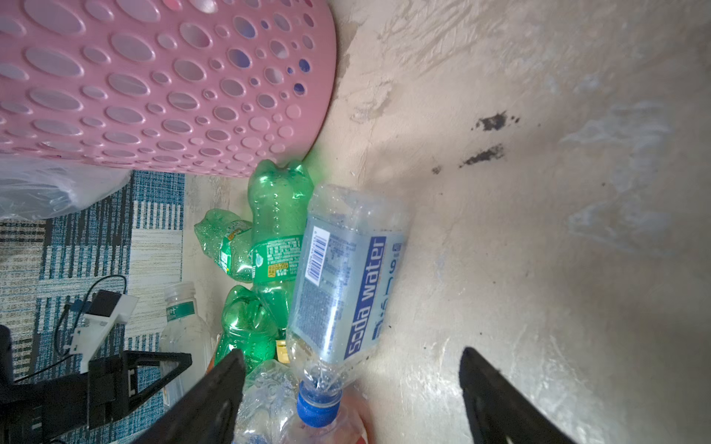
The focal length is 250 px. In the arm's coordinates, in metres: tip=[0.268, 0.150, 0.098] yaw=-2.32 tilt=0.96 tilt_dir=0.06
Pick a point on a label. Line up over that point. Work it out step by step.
Label: at (275, 255)
Spot straight below the gripper: (448, 320)
Gap right in the image: about -0.115 m
Gap up in the image: about 0.038 m
Image right, in the arm's axes = (cos(yaw), sin(yaw)) = (cos(-2.32), sin(-2.32)) = (-0.681, -0.732)
Image up, in the arm's axes = (-sin(yaw), cos(yaw)) = (0.732, -0.681)
Move = gap right * image right + gap up * image up = -0.115 * (-0.681, -0.732) + 0.038 * (0.732, -0.681) = (0.106, 0.058) m
New position = tip + move = (0.268, 0.150) + (0.106, 0.058) = (0.374, 0.208) m
Distance to move = sqrt(0.106^2 + 0.058^2) = 0.121 m
Lined up to begin with (within 0.02 m)? 0.121 >= 0.02, so no
